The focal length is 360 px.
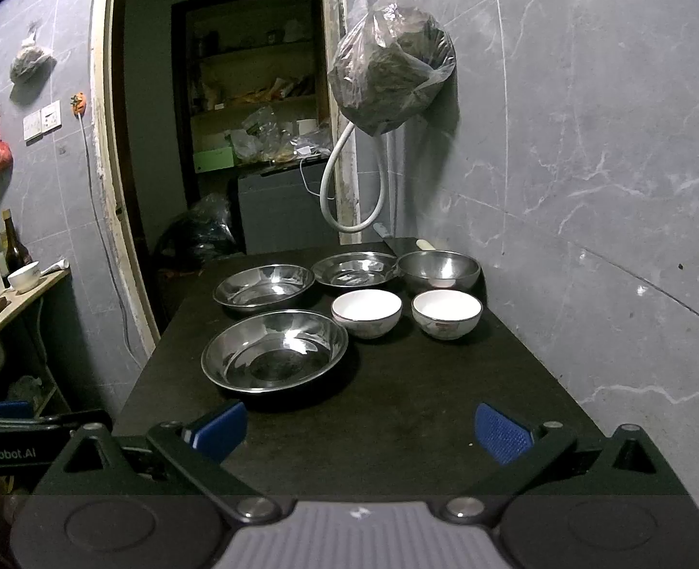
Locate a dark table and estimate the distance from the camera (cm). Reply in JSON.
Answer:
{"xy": [404, 416], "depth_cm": 30.7}

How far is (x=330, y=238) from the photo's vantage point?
1.433 meters

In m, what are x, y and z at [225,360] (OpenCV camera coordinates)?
(-0.144, 0.085, 0.388)

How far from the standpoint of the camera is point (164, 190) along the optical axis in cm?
188.8

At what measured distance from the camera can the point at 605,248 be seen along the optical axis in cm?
25.2

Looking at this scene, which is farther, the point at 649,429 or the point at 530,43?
the point at 530,43

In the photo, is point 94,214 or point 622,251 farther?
point 94,214

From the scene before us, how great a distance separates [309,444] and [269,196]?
46.96 inches

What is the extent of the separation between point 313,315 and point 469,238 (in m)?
0.277

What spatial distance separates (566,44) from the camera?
23.5 cm

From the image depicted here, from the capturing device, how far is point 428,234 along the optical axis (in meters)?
0.730

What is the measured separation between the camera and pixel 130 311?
1.027 meters

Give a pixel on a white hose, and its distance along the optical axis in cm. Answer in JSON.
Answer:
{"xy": [325, 186], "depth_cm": 86.5}

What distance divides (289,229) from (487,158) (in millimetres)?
1048

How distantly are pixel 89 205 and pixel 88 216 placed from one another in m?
0.036

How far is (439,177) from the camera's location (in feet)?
2.070

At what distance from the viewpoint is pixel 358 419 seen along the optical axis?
308 mm

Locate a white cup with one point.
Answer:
[24,277]

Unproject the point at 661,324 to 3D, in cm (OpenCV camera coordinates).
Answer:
(23.4, 2.4, 19.0)

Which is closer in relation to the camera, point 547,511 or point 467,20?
point 547,511
